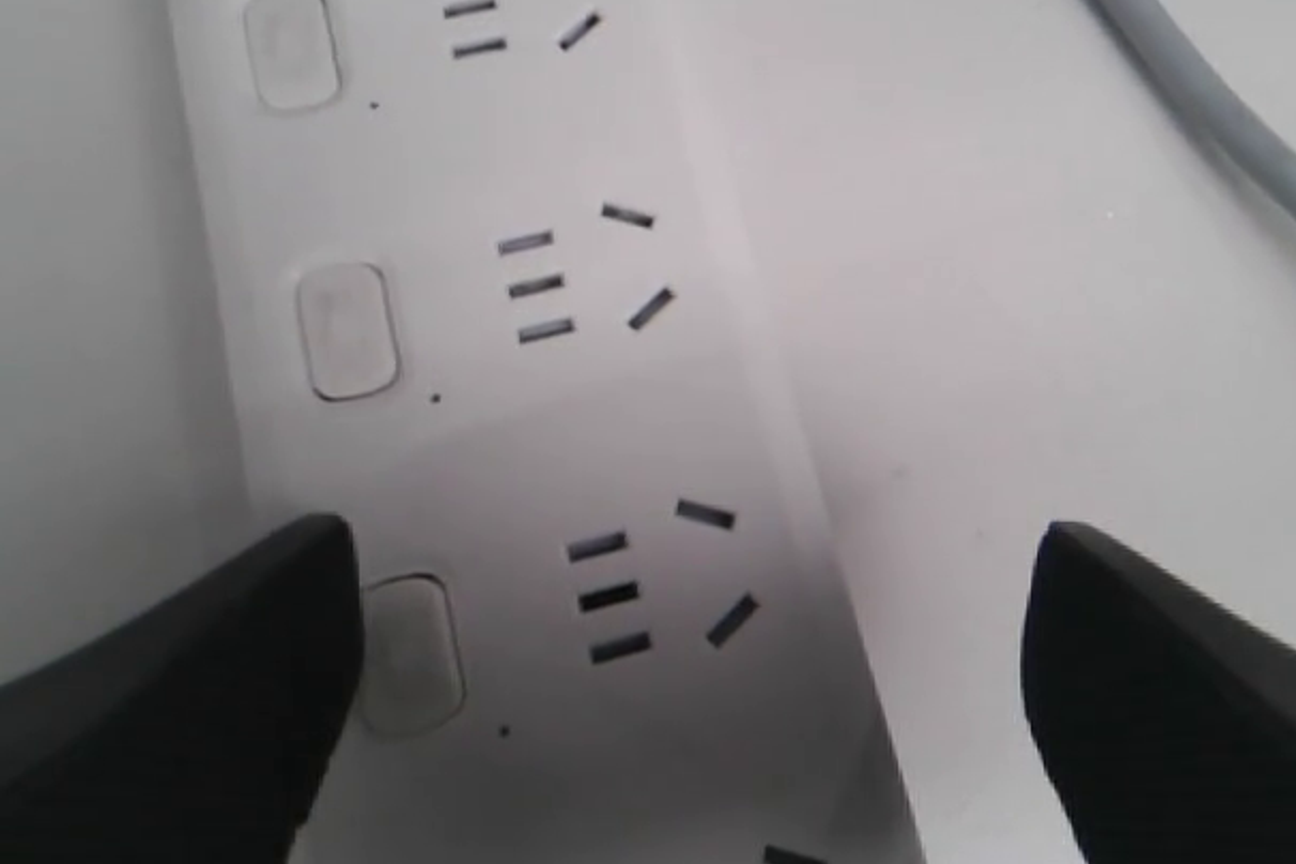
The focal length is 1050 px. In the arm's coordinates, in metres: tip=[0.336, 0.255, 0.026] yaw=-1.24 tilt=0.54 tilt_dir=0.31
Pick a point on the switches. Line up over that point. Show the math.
Switches: at (409, 655)
Spot straight below the gripper: (691, 640)
Error right in the picture: about -0.036 m
Error up in the picture: about -0.003 m
Picture right, in the arm's axes = (cos(yaw), sin(yaw)) = (cos(-1.24), sin(-1.24)) = (0.325, -0.946)
Picture up, in the arm's axes = (-sin(yaw), cos(yaw)) = (0.946, 0.325)
Move = error right * picture right + error up * picture up = -0.036 * (0.325, -0.946) + (-0.003) * (0.946, 0.325) = (-0.015, 0.033) m
New position = tip + move = (0.336, 0.255) + (-0.015, 0.033) = (0.321, 0.288) m
Length of the move = sqrt((-0.015)^2 + 0.033^2) = 0.036 m
Lined up before the move (within 0.02 m)? 0.036 >= 0.02, so no
